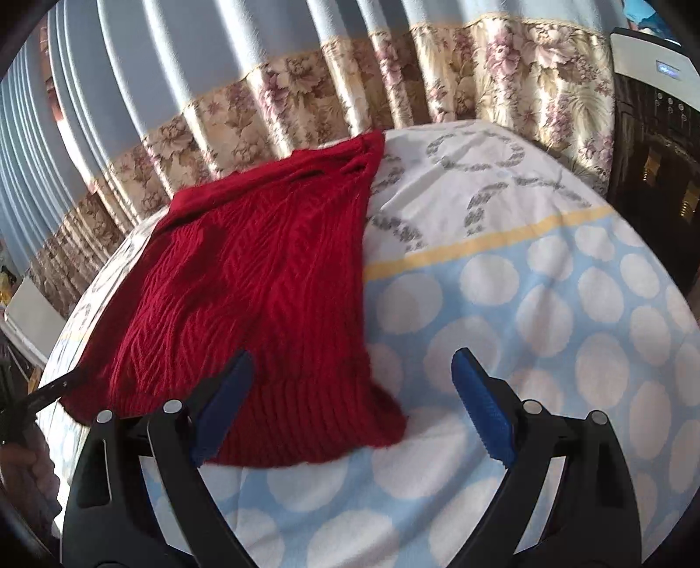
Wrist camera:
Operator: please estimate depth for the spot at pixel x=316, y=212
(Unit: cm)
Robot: It's roughly 28.2 cm from the lens.
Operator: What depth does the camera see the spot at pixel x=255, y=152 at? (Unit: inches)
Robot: I'd estimate 28.6 in.
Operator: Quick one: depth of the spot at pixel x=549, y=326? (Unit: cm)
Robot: The spot at pixel x=549, y=326 sits about 13.4 cm away.
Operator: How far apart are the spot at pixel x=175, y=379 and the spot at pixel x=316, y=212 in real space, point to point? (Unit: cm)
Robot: Close to 21.3 cm.
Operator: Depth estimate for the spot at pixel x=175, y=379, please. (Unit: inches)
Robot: Maybe 6.5 in.
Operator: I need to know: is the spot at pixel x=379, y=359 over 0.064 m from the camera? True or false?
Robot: True.
